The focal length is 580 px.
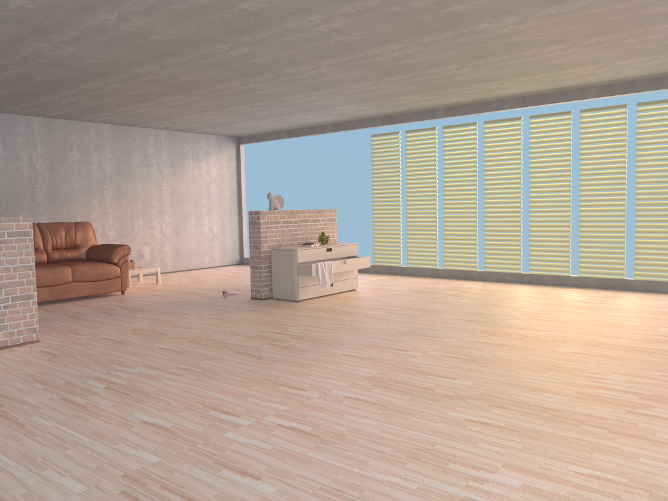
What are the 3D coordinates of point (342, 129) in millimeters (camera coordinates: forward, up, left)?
(9543, 1996, -135)

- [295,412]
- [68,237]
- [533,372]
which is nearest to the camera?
[295,412]

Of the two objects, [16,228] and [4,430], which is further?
[16,228]

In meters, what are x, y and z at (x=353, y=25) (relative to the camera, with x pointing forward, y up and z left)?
(4.47, 1.73, -0.15)

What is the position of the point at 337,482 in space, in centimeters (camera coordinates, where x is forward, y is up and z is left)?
(226, -91, -1)

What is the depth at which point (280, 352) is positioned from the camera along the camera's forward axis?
4329 mm

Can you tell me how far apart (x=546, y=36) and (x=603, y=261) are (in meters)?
3.37

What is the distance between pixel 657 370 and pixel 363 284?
4.74 meters

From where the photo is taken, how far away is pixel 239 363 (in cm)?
404

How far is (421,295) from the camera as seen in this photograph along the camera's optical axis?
22.9 ft

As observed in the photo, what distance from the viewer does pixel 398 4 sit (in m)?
4.03

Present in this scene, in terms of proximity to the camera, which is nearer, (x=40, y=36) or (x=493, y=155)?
(x=40, y=36)

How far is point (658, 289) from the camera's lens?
266 inches

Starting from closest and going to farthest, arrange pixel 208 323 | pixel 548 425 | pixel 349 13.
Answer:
pixel 548 425 < pixel 349 13 < pixel 208 323

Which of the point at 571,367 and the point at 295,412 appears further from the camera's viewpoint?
the point at 571,367

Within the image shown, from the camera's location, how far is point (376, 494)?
2165mm

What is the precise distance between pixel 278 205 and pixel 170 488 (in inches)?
198

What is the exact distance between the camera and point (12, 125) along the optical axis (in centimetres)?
806

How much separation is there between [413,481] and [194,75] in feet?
16.3

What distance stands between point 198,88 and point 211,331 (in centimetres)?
301

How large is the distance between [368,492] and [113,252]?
6085 mm

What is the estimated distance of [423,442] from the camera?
103 inches

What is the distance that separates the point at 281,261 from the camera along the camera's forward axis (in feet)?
22.1
